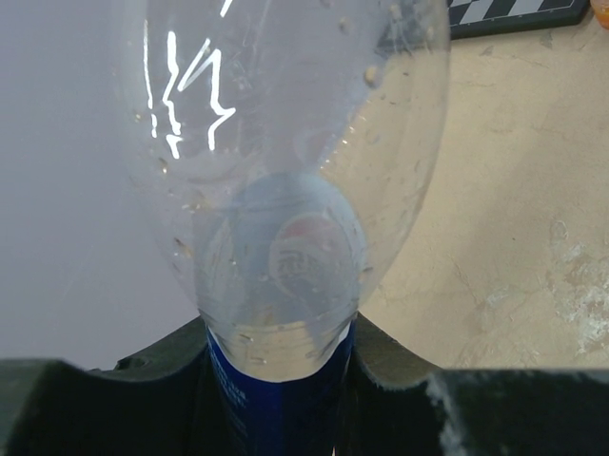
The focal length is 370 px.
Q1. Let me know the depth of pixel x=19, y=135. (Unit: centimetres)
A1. About 44.3 cm from the camera.

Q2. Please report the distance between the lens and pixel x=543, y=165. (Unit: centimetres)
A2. Its depth is about 36.3 cm.

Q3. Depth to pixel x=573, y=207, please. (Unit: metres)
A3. About 0.329 m from the camera.

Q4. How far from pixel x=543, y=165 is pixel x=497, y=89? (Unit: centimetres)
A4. Approximately 13.1 cm.

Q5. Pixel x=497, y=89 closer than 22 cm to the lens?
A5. no

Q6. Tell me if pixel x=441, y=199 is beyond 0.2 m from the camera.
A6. yes

